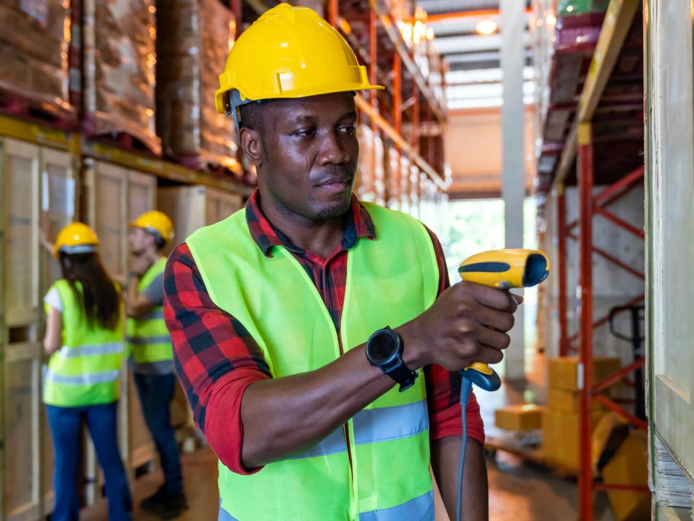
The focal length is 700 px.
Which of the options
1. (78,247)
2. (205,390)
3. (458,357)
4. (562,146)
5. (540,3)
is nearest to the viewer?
(458,357)

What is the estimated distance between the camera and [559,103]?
5372 mm

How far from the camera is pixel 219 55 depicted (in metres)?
6.64

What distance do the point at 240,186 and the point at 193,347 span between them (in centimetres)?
658

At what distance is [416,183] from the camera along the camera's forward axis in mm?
14931

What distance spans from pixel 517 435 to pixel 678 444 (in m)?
6.12

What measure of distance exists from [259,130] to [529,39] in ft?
67.9

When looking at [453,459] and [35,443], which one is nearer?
[453,459]

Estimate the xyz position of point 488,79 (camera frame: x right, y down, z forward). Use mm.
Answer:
(5238, -6681, 25988)

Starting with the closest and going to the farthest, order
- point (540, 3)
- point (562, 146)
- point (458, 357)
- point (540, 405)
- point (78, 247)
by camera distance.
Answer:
point (458, 357) < point (78, 247) < point (540, 3) < point (562, 146) < point (540, 405)

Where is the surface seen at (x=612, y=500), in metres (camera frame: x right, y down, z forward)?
(1.99, 1.79, 5.26)

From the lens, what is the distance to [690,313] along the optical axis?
1.30 meters

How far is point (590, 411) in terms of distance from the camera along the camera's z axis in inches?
199

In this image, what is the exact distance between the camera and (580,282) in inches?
198

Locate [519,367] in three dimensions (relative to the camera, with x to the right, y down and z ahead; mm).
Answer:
(2987, 1854, 12174)

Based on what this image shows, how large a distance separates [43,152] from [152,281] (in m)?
1.11

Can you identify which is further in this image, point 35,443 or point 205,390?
point 35,443

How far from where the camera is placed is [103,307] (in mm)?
4405

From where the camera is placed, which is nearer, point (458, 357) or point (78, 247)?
point (458, 357)

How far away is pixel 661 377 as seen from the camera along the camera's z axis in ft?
5.23

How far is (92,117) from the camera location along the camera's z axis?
5.00m

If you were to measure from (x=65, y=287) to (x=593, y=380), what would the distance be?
4640 millimetres

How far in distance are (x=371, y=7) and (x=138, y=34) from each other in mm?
5388
